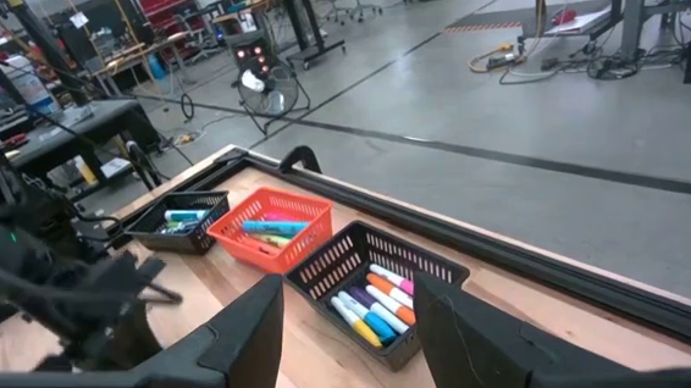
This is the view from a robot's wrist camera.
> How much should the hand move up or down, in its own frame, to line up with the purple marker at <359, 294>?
Down 16.9 cm
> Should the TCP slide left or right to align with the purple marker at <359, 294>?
Right
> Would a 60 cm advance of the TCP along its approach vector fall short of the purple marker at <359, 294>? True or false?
False
